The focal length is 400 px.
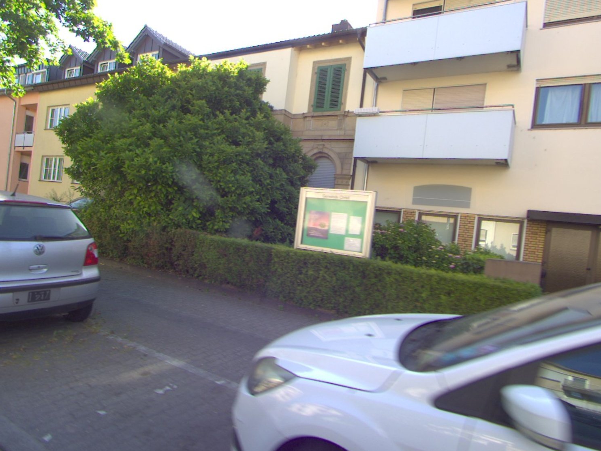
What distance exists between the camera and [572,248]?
35.9 feet

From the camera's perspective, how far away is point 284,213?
9.93 m

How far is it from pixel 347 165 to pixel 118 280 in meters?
8.89

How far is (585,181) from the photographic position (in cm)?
1081

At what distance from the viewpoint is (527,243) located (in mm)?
11408

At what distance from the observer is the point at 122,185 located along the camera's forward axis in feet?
26.3

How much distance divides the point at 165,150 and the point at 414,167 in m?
8.37

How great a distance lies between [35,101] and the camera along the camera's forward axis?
25.5m

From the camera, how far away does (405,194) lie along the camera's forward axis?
13135 mm

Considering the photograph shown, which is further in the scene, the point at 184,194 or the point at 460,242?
the point at 460,242

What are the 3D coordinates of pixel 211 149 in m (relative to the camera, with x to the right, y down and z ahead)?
(-1.85, -1.51, 8.22)

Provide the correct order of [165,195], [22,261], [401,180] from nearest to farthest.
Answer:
[22,261]
[165,195]
[401,180]

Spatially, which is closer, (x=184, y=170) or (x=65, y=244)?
(x=65, y=244)

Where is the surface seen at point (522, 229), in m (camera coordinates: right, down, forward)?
(6.28, 0.11, 11.60)

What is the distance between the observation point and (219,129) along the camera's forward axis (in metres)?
8.58

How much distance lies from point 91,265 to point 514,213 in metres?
11.0

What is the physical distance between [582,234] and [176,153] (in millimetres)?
10445

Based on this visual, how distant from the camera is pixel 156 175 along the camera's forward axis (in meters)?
7.44

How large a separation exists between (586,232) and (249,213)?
29.1ft

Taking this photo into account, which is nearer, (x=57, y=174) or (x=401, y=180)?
(x=401, y=180)

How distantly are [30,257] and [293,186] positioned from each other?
737cm

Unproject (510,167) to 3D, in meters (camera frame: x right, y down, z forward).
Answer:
(5.96, -1.58, 11.66)

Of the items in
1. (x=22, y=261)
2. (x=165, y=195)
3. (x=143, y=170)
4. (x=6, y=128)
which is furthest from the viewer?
(x=6, y=128)
